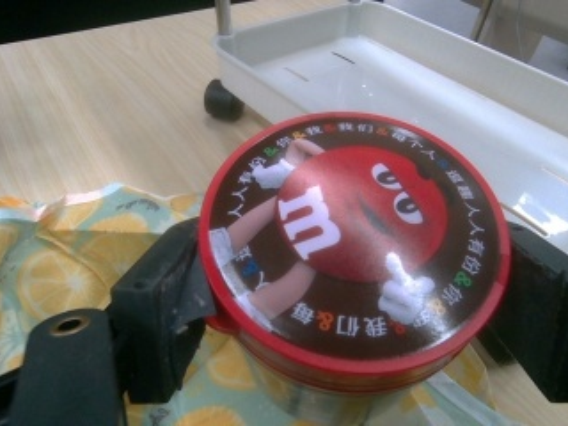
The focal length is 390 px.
Of the spot at pixel (103, 173) and the red candy tin near (355, 240), the lower depth value goes to the red candy tin near (355, 240).
Of the spot at pixel (196, 311) and the spot at pixel (123, 57), the one in front from the camera's view is the spot at pixel (196, 311).
The camera is separated from the spot at pixel (336, 371) by 6.6 centimetres.
Looking through the camera, the spot at pixel (474, 304) is about 7.1 centimetres away.
From the viewpoint of this photo, the spot at pixel (478, 183) is 8.6 centimetres away.
In camera coordinates, the spot at pixel (366, 375) has a depth of 6.5 centimetres.
The real-world distance between the spot at pixel (336, 371) and the red candy tin near (355, 240) is approximately 2.5 centimetres.
